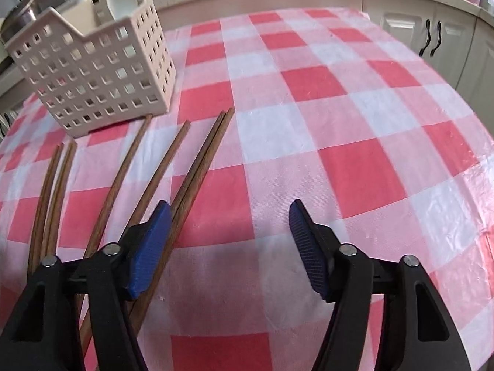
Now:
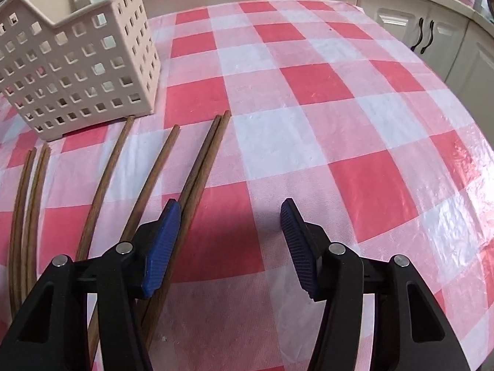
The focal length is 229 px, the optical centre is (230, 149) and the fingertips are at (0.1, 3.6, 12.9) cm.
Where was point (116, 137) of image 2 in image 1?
[135, 132]
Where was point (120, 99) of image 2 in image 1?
[140, 100]
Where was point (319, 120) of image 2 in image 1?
[312, 114]
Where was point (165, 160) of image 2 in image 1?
[177, 148]
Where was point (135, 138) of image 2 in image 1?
[153, 132]
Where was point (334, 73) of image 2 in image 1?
[330, 74]
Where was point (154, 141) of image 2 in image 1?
[168, 134]
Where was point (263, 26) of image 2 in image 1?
[268, 35]
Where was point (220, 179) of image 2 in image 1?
[221, 163]
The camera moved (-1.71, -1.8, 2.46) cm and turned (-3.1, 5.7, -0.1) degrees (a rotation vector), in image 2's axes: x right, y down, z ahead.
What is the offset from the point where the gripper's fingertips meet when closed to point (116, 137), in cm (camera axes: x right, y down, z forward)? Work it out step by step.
Same point in image 1: (135, 132)
Lens distortion: noticeable, but triangulation still works here
Corrected for the turn = (135, 132) rotated by (3.1, -5.7, 0.1) degrees = (106, 118)
Disparity in y = 118 - 137 = -19 px
Pixels from centre = 118 - 149 = -31 px
Depth = (focal length * move down - pixels from centre * move ahead) / disparity = (229 * (-1.8) - (-31) * 2.46) / (-19) = (-412.2 - (-76.26)) / (-19) = -335.94 / (-19) = 17.7 cm
Right of the camera: about -9.7 cm
Down from the camera: about -1.0 cm
From the fingertips = (right, down, depth) - fingertips = (-9.7, -1.0, 17.7) - (0.1, 3.6, 12.9) = (-9.8, -4.6, 4.8) cm
Is that point where the fingertips would close? no
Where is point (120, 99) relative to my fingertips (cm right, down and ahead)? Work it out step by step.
Same point in image 1: (140, 100)
Lens distortion: noticeable, but triangulation still works here
Corrected for the turn = (140, 100) rotated by (3.1, -5.7, 0.1) degrees = (111, 84)
Disparity in y = 84 - 99 = -15 px
Pixels from centre = 84 - 149 = -65 px
Depth = (focal length * move down - pixels from centre * move ahead) / disparity = (229 * (-1.8) - (-65) * 2.46) / (-15) = (-412.2 - (-159.9)) / (-15) = -252.3 / (-15) = 16.8 cm
Right of the camera: about -9.0 cm
Down from the camera: about -4.0 cm
From the fingertips = (right, down, depth) - fingertips = (-9.0, -4.0, 16.8) - (0.1, 3.6, 12.9) = (-9.1, -7.6, 3.9) cm
Is that point where the fingertips would close? no
